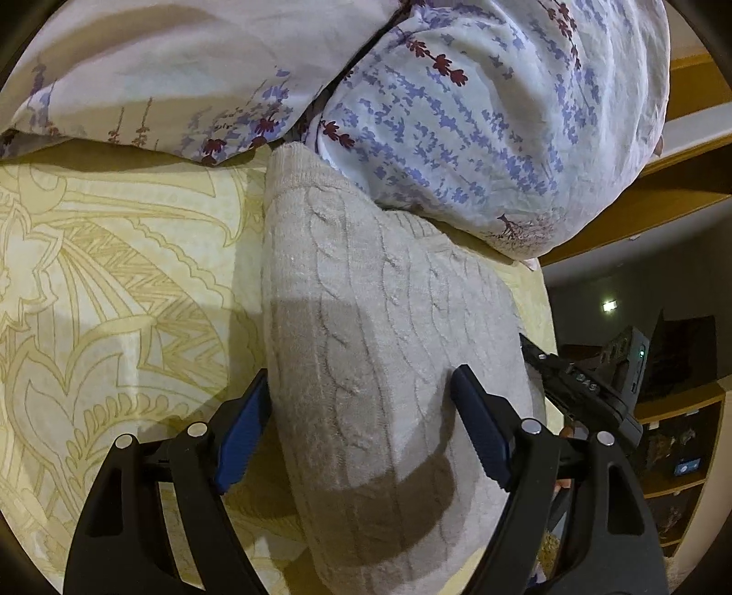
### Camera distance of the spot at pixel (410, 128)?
12.3 centimetres

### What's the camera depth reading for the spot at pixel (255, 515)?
9.3 centimetres

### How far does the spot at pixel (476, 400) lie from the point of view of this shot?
9.1 centimetres

